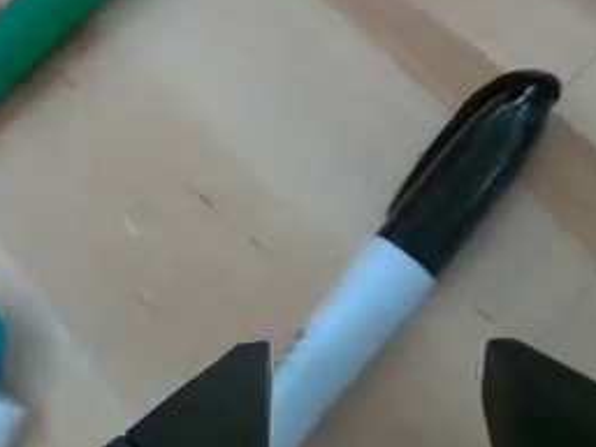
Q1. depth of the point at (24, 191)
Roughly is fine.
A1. Approximately 15 centimeters

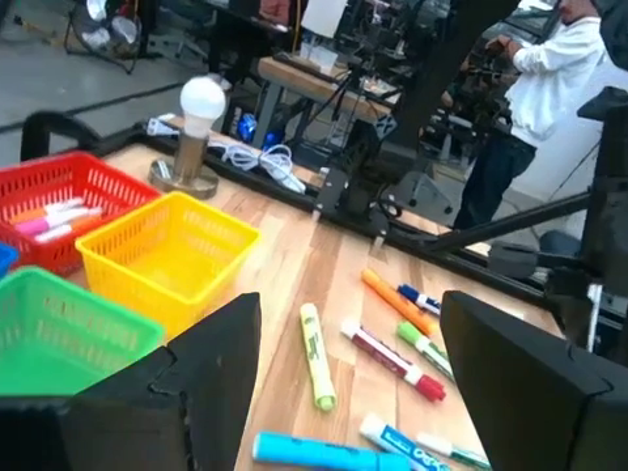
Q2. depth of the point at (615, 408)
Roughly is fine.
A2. Approximately 5 centimeters

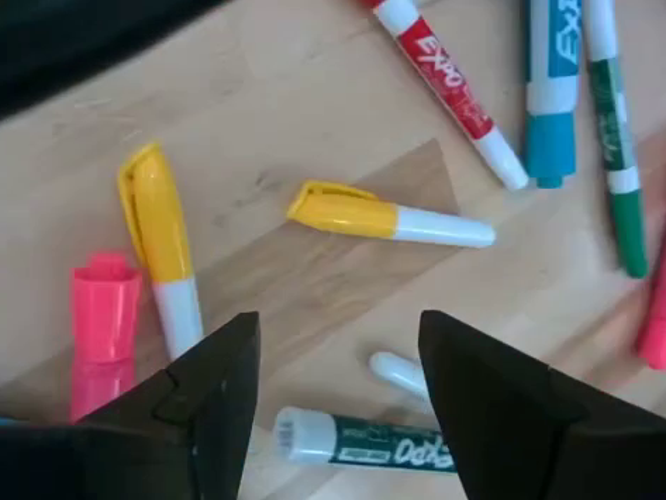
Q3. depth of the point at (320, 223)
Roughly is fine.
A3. Approximately 15 centimeters

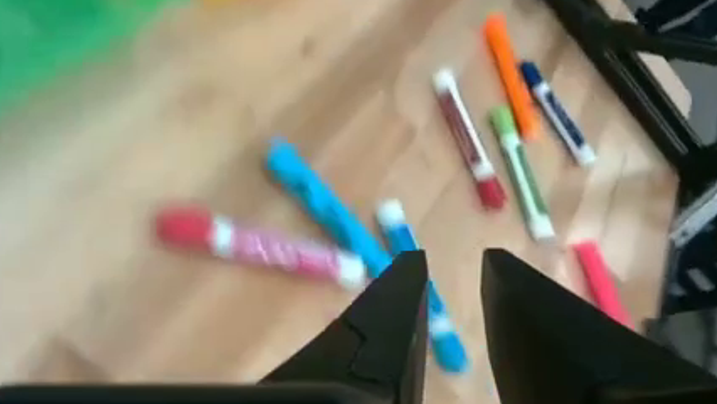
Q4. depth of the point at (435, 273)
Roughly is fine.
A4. Approximately 39 centimeters

